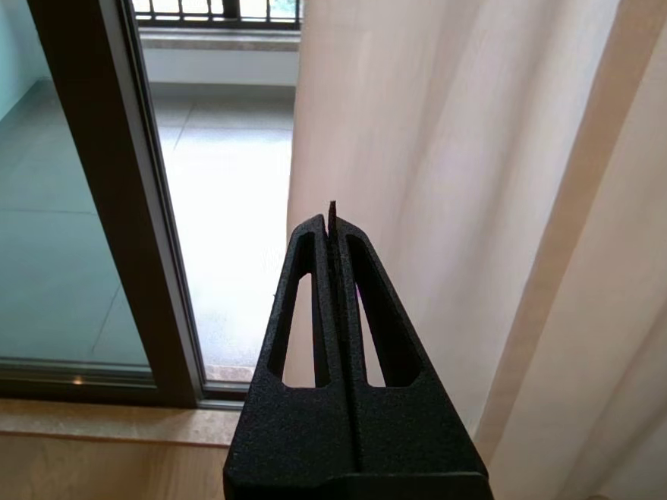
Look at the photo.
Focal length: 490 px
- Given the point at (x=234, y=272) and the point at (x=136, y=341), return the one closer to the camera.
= point at (x=136, y=341)
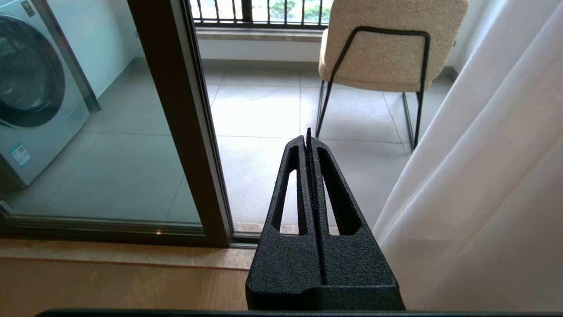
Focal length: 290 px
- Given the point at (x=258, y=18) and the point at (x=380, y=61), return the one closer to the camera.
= point at (x=380, y=61)
